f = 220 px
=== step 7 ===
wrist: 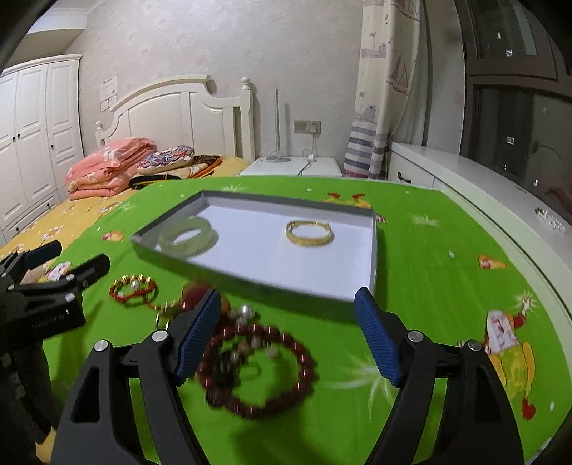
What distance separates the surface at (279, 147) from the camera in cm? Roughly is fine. 134 centimetres.
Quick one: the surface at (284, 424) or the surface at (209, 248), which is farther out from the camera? The surface at (209, 248).
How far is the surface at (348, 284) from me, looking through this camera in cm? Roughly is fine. 21 centimetres.
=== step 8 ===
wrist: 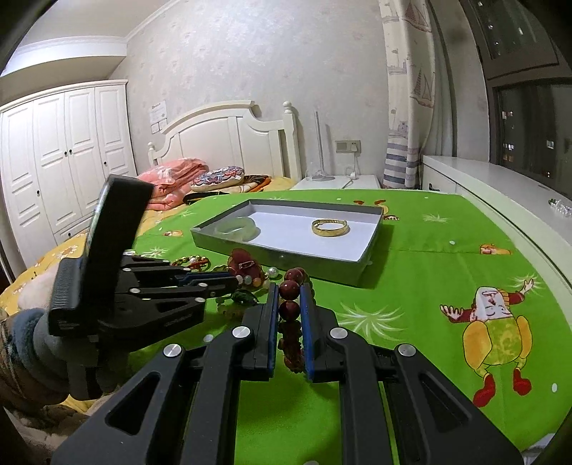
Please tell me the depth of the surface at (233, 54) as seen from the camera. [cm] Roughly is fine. 129 centimetres.
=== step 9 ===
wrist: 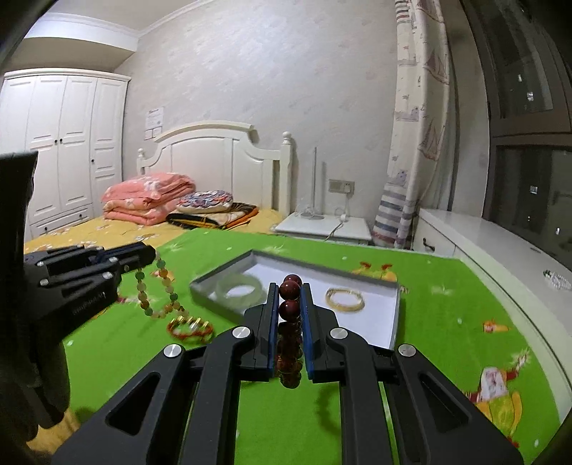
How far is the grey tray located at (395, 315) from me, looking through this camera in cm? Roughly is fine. 27 centimetres.
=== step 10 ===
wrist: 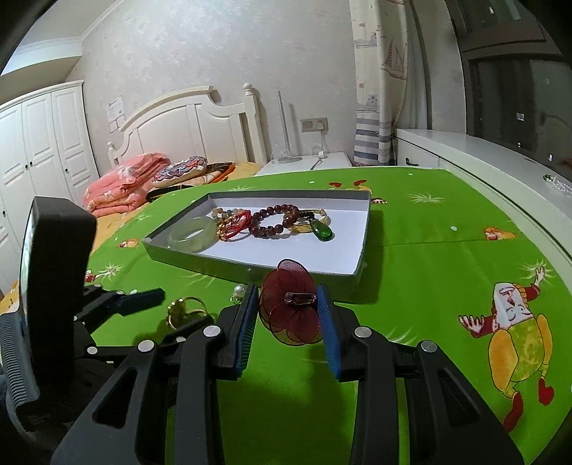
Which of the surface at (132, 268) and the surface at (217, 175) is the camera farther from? The surface at (217, 175).
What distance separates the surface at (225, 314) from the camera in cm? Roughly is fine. 9 centimetres.
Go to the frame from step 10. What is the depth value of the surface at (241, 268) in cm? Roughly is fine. 20 centimetres.
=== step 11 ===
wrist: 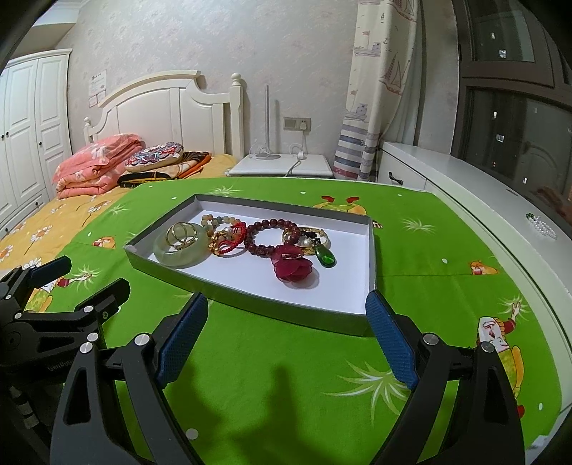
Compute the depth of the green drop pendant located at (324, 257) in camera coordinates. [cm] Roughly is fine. 25 centimetres.
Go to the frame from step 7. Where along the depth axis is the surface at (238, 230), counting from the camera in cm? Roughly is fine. 31 centimetres.
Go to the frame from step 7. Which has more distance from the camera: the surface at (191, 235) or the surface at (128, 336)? The surface at (191, 235).
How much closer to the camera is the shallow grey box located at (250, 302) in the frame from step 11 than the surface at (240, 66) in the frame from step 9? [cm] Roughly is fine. 115 centimetres.
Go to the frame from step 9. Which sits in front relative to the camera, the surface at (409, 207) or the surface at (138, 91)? The surface at (409, 207).
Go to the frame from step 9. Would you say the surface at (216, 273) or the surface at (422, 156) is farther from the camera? The surface at (422, 156).
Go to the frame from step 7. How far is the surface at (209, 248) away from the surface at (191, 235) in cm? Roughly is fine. 5 centimetres.
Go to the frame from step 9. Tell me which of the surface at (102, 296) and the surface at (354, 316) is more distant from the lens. The surface at (354, 316).
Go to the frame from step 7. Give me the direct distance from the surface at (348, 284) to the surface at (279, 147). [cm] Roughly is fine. 129 centimetres.
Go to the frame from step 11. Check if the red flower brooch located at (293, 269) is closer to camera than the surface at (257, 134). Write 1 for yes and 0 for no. 1
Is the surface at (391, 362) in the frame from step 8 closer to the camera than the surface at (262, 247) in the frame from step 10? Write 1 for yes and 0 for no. 1
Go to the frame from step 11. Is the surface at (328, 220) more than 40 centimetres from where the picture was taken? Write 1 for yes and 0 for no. 0
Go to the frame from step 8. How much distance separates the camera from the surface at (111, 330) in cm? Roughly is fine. 9 centimetres.
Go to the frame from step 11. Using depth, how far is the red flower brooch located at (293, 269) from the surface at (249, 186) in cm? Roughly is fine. 29 centimetres.
